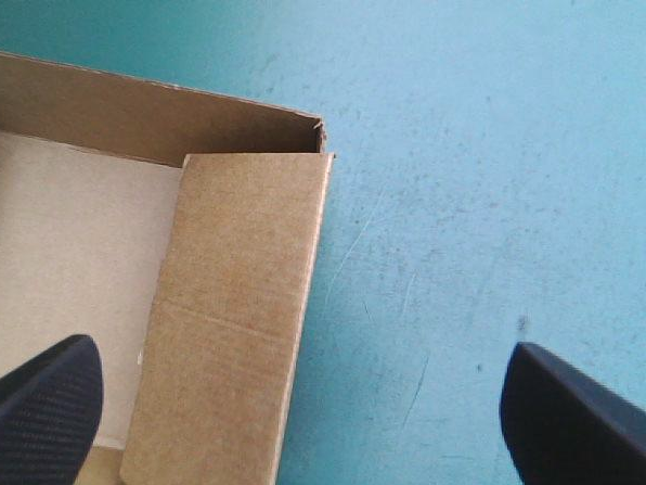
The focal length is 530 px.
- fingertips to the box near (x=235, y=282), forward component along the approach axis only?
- 11.2 cm.
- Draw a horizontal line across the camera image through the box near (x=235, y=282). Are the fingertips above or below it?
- Below.
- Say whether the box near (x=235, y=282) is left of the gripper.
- Yes.
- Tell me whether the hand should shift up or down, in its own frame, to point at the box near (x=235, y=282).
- Down.
